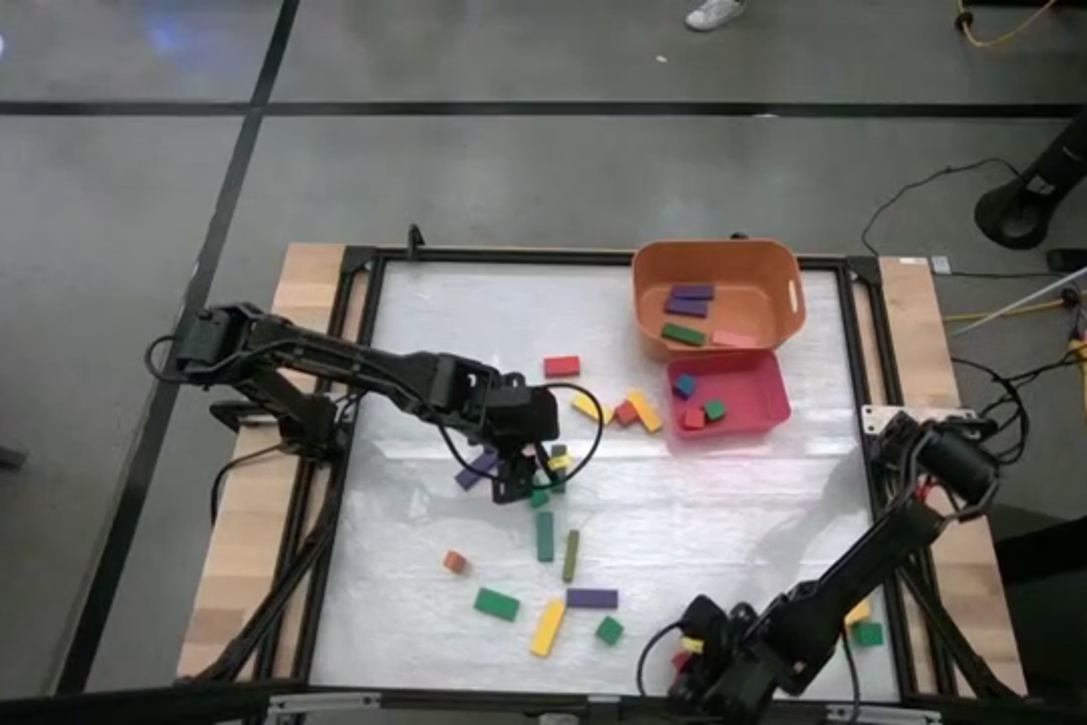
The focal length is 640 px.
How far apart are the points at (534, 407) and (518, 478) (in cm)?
13.9
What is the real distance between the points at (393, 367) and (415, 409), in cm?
5.3
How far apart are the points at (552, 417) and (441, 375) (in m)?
0.143
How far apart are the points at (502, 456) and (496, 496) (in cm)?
5.9
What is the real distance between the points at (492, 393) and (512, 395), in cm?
2.8
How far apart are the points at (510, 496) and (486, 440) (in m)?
0.082
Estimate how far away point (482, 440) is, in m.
0.807
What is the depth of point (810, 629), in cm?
69.8
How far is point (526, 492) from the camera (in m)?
0.824
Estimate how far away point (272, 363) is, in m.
0.659
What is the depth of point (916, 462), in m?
0.683
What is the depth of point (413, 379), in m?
0.706
